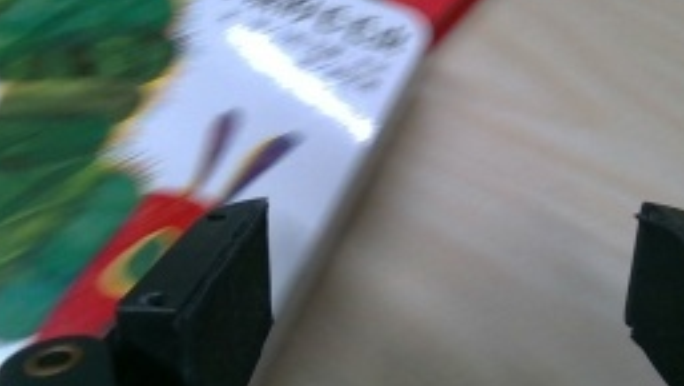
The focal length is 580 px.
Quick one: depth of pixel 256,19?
14.5 cm
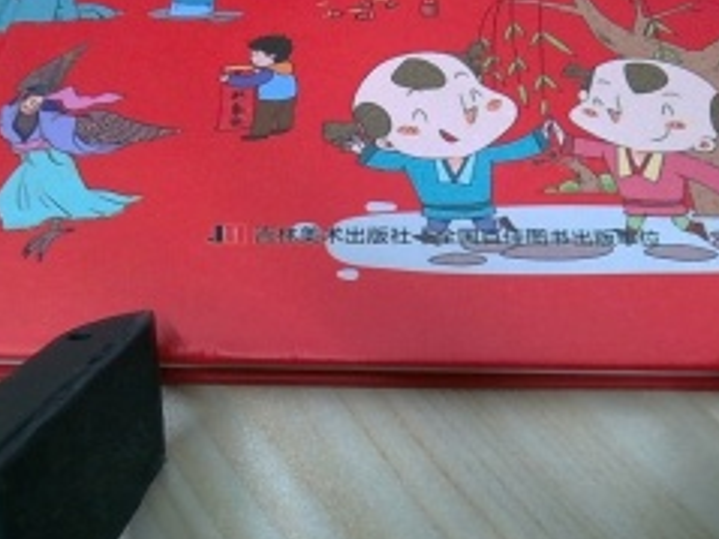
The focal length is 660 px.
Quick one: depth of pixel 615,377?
9.1 cm
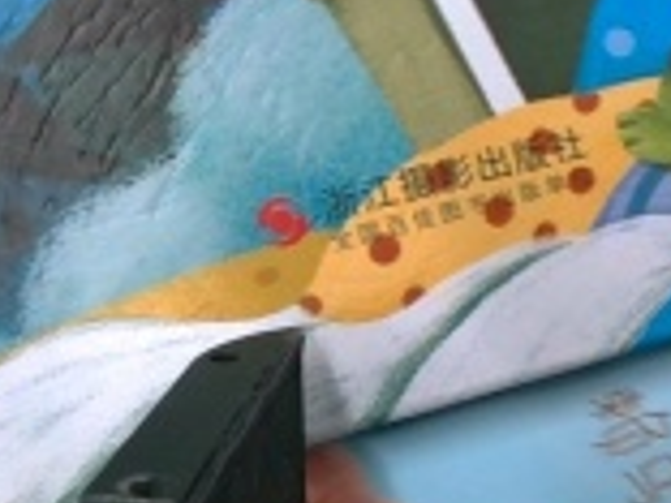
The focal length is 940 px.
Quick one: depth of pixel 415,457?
10.8 cm
